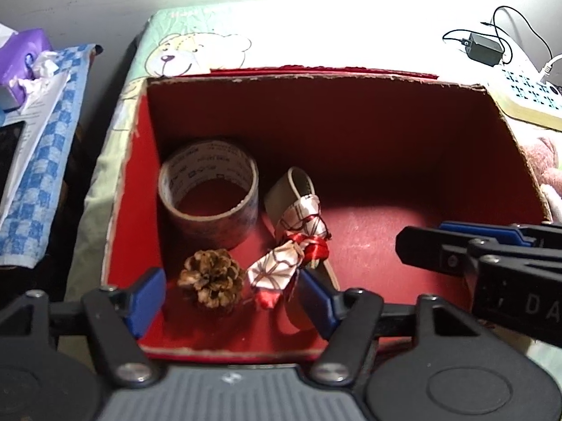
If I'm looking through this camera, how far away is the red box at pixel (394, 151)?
303 mm
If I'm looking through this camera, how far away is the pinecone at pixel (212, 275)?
247 mm
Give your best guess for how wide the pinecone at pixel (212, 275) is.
51 mm
